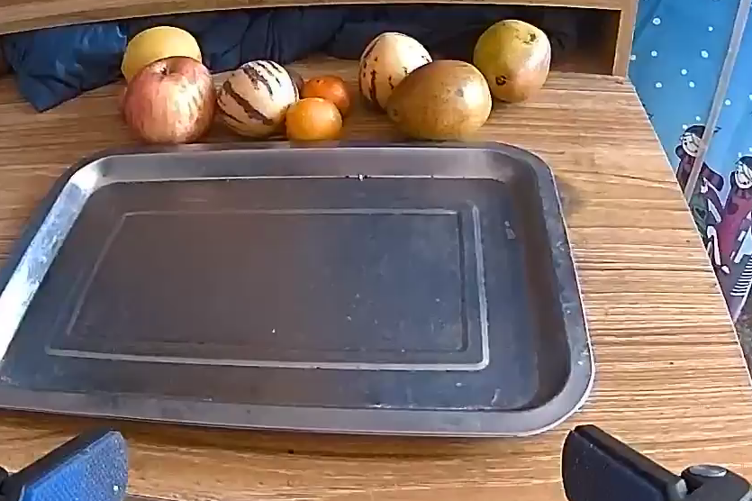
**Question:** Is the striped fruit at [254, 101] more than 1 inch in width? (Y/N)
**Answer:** Y

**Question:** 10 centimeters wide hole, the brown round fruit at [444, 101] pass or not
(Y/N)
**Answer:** Y

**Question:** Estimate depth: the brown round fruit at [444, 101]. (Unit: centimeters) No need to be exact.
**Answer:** roughly 39 centimeters

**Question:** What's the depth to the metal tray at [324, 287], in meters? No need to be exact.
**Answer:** roughly 0.34 meters

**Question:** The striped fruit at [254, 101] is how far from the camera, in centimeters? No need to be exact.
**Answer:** roughly 41 centimeters

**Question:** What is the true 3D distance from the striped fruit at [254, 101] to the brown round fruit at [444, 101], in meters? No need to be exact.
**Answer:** roughly 0.12 meters

